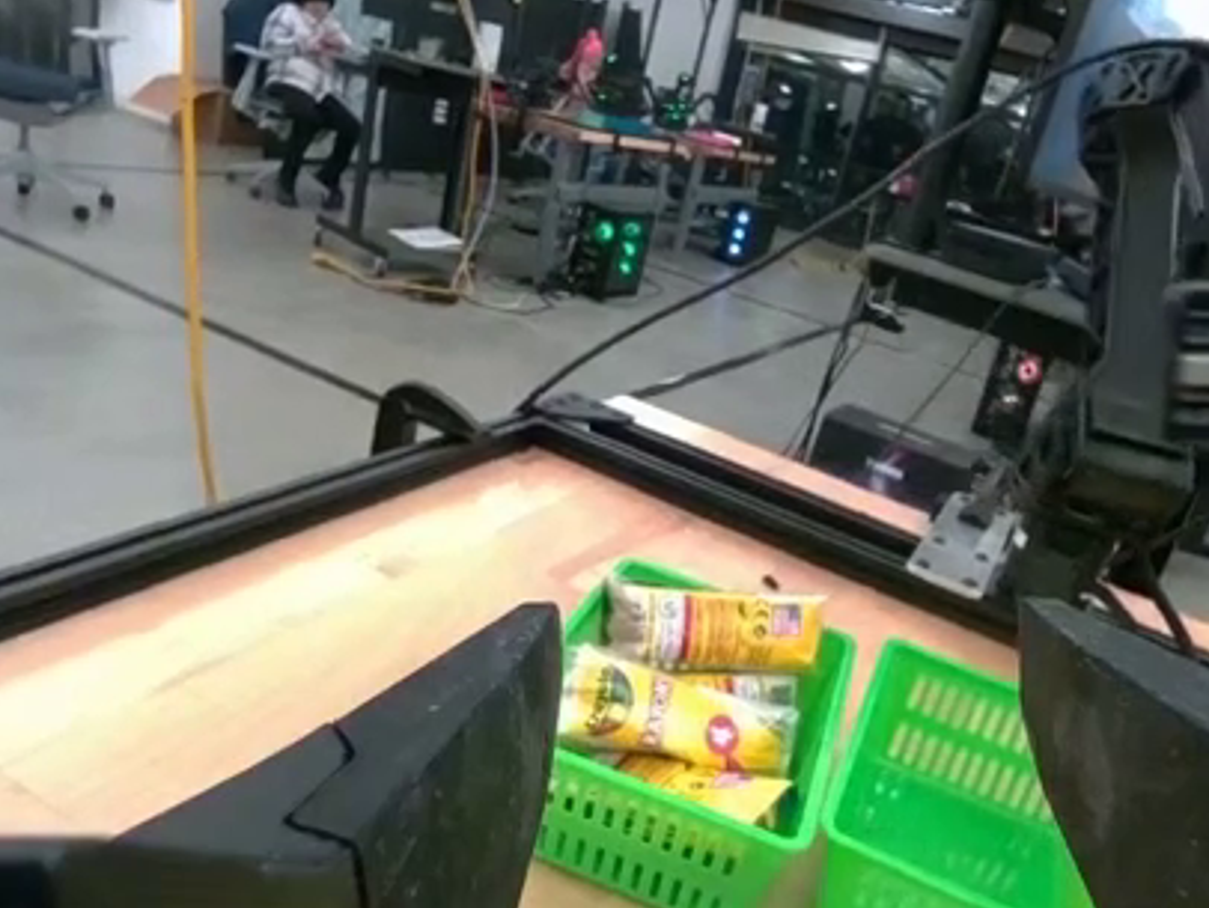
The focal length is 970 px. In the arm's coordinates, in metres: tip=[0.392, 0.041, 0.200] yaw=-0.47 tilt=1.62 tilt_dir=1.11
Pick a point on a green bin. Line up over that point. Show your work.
Green bin: pixel (647, 843)
Where the gripper would land: below the picture
Gap right in the picture ≈ 0.018 m
Gap up in the picture ≈ 0.170 m
Picture right, in the arm's axes = (cos(yaw), sin(yaw)) = (cos(-0.47), sin(-0.47)) = (0.892, -0.453)
Picture up, in the arm's axes = (-sin(yaw), cos(yaw)) = (0.453, 0.892)
Move = gap right · picture right + gap up · picture up = 0.018 · (0.892, -0.453) + 0.170 · (0.453, 0.892) = (0.093, 0.143) m
Goal = tip + move = (0.392, 0.041) + (0.093, 0.143) = (0.485, 0.184) m
Distance to move = √(0.093² + 0.143²) = 0.171 m
Lined up to begin with (within 0.02 m)? 0.171 ≥ 0.02, so no
